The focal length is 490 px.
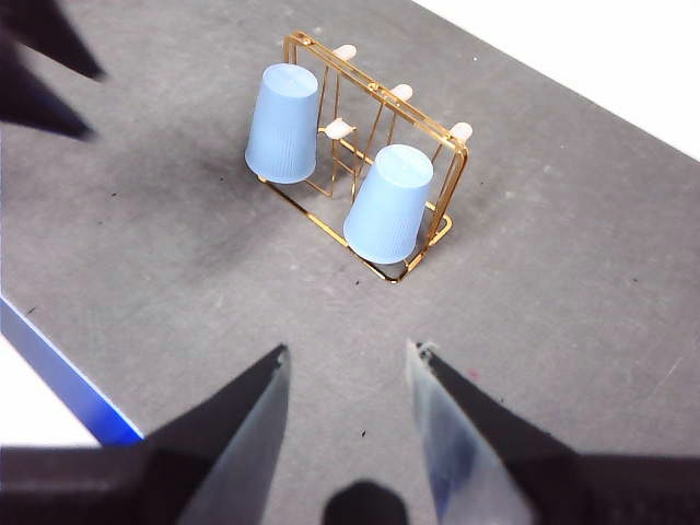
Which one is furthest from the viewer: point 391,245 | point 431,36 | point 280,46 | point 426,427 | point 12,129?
point 431,36

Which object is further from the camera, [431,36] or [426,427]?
[431,36]

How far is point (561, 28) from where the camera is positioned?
2.469 ft

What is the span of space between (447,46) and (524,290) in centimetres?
45.0

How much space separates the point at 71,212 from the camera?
547 millimetres

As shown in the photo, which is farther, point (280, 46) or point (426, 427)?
point (280, 46)

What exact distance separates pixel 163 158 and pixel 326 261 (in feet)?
0.795

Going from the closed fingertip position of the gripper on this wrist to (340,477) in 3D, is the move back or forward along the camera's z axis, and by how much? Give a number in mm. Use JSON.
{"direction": "forward", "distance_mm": 313}

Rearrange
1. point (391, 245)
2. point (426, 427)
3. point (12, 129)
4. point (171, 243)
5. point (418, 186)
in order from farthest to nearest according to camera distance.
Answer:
point (12, 129), point (171, 243), point (391, 245), point (418, 186), point (426, 427)

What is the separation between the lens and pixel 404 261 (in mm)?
577

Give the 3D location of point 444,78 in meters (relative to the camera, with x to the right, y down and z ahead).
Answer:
(0.133, -0.282, 0.764)

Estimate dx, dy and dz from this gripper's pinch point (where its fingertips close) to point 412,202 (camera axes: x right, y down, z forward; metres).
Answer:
(0.051, -0.080, 0.327)

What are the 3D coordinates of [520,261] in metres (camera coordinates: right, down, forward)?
(0.197, 0.001, 0.602)

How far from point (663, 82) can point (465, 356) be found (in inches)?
20.49

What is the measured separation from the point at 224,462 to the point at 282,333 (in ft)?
1.439

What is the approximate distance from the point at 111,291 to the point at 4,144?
0.808ft

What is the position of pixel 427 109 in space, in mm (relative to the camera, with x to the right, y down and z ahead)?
(100, -221, 721)

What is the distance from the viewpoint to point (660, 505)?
5.4cm

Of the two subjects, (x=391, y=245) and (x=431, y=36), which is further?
(x=431, y=36)

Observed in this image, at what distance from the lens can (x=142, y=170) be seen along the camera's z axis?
1.940ft

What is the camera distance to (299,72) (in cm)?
49.2

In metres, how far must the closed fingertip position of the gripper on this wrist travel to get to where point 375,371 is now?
0.381

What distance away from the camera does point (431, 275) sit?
1.884ft

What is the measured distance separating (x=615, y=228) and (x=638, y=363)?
0.189 m

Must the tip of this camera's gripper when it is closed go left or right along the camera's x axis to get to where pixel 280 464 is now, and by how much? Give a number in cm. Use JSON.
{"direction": "left", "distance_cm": 7.0}

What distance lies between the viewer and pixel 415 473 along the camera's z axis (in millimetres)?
459

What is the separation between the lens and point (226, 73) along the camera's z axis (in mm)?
700
